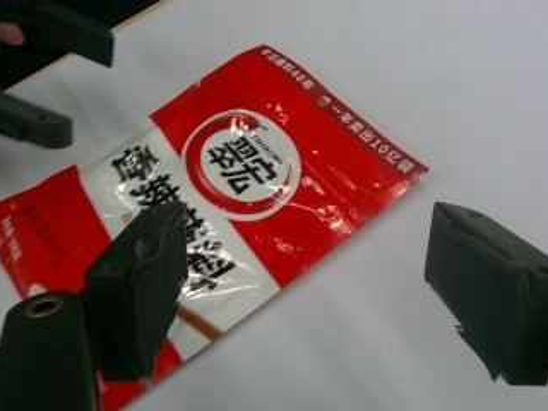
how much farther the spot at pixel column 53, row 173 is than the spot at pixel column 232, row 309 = 0.073 metres
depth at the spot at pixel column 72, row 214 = 0.216 metres
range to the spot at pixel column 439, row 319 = 0.176 metres
